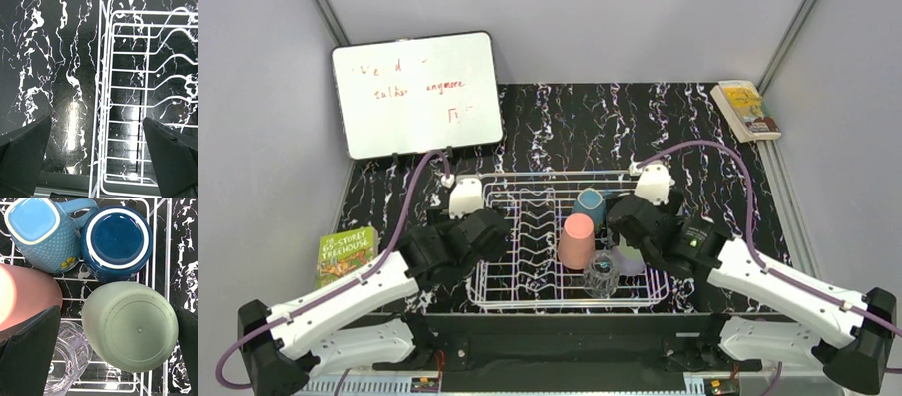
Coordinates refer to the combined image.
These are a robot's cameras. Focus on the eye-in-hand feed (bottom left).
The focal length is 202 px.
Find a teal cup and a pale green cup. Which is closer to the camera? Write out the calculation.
Teal cup: at (41, 232), depth: about 19.9 cm
Pale green cup: at (132, 325), depth: about 12.6 cm
Compare the depths: 12.6 < 19.9
Answer: pale green cup
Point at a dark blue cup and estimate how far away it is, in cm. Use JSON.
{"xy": [116, 237], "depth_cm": 22.8}
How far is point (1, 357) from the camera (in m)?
0.076
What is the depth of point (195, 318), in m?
0.116
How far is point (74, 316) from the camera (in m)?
0.320
